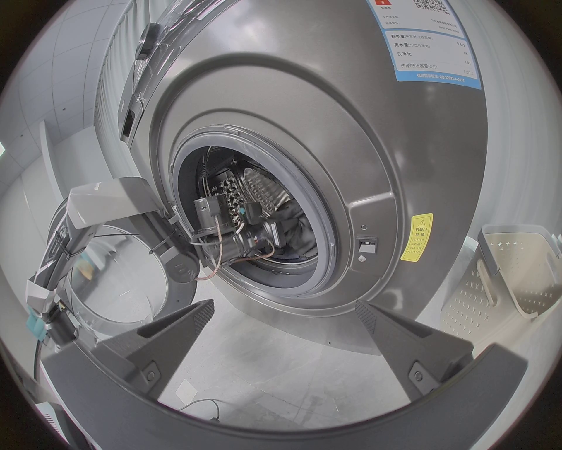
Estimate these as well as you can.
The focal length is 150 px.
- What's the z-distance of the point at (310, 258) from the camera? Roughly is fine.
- 0.32 meters
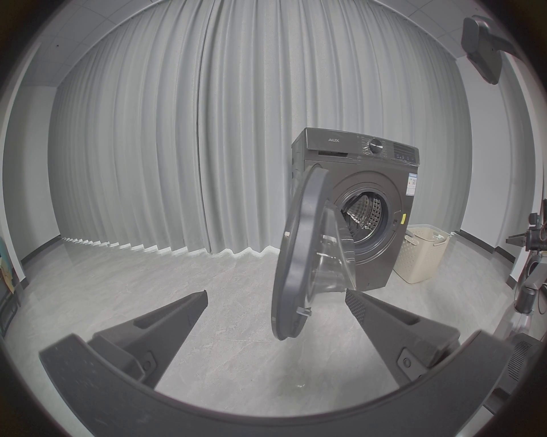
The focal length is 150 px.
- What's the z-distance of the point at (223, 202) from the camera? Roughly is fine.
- 1.11 meters
